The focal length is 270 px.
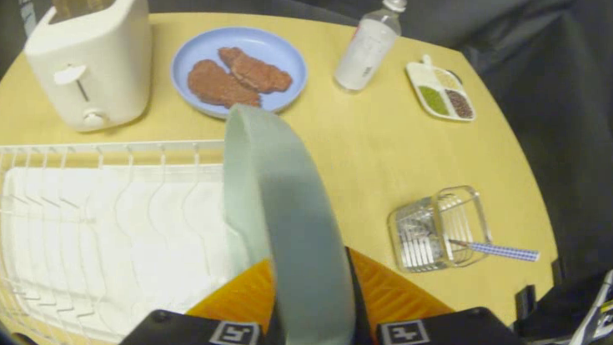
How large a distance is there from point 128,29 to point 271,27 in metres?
0.370

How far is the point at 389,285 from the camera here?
0.326 feet

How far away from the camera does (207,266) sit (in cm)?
25.1

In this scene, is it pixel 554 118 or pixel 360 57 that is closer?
pixel 360 57

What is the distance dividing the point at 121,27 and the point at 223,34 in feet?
0.845

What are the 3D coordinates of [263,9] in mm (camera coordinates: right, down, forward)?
(-128, -505, 614)

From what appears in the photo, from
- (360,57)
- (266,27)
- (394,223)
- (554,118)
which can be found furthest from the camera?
(554,118)

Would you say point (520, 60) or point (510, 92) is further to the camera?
point (510, 92)

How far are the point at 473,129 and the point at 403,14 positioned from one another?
0.447m

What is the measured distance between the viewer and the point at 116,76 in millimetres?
225

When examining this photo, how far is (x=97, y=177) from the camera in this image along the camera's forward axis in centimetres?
25.3

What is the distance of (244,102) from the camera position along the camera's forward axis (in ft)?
1.171

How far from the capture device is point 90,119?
24.6 centimetres

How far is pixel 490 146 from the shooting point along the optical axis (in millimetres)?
518

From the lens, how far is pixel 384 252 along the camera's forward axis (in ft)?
1.083

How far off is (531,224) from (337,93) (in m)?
0.527

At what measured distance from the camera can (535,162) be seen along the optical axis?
32.71 inches

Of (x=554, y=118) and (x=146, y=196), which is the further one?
(x=554, y=118)

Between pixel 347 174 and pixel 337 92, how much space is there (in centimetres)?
17.7

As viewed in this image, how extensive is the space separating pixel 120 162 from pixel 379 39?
1.303 feet

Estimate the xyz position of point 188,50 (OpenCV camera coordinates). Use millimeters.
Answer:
(-195, -220, 372)

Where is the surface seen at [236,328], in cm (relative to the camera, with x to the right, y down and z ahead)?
(-2.2, 5.5, 6.9)

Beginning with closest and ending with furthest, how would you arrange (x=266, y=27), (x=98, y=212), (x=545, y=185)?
(x=98, y=212) < (x=266, y=27) < (x=545, y=185)
